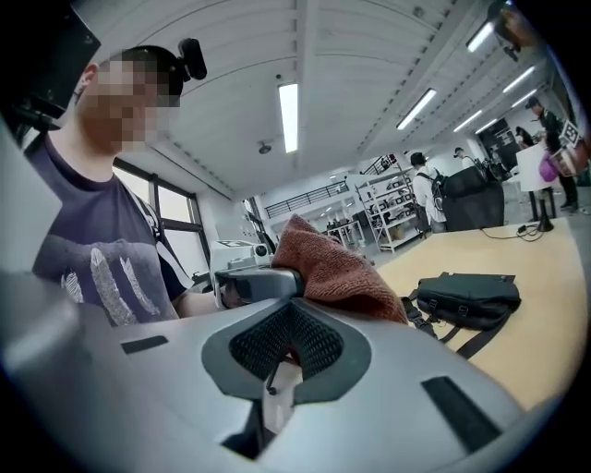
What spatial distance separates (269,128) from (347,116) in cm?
153.9

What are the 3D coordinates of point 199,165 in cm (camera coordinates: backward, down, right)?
(-215.8, -121.9, -174.5)

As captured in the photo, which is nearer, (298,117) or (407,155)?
(298,117)

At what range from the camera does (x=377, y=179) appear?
10.346 feet

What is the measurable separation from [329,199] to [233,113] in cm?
344.7

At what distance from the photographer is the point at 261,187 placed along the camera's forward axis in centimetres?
376.0

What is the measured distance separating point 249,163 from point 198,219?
5.131 feet

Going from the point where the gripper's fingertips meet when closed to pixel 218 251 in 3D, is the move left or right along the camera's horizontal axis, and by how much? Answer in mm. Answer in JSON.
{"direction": "left", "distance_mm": 108}

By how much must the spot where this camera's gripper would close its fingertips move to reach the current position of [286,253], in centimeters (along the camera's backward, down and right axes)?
(-0.9, -3.5, 0.1)

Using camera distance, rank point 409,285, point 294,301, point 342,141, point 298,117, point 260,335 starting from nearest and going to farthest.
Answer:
1. point 260,335
2. point 294,301
3. point 409,285
4. point 298,117
5. point 342,141

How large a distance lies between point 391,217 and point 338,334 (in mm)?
4200

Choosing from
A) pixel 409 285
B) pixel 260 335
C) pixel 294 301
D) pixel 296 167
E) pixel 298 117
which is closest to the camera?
pixel 260 335

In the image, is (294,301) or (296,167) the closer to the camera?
(294,301)

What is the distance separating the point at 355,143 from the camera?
10.381 ft

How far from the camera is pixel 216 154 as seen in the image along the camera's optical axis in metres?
2.119

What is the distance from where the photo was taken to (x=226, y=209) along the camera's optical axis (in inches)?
126.36

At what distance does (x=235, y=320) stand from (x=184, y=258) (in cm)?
233.0

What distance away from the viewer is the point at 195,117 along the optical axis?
1.261 m

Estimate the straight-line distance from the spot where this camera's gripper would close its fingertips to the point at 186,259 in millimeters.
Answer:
2340

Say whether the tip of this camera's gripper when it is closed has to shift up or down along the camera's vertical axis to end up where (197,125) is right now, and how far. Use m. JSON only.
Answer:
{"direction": "up", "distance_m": 1.490}

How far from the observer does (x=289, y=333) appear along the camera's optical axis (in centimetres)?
9.9

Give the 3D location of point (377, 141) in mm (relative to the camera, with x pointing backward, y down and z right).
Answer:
(-3103, -2464, 2296)

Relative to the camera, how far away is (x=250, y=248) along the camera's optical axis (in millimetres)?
235

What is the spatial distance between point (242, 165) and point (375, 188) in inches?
127.95

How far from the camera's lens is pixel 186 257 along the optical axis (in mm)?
1787

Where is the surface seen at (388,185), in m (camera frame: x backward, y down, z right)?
(-3.239, -1.251, 2.551)
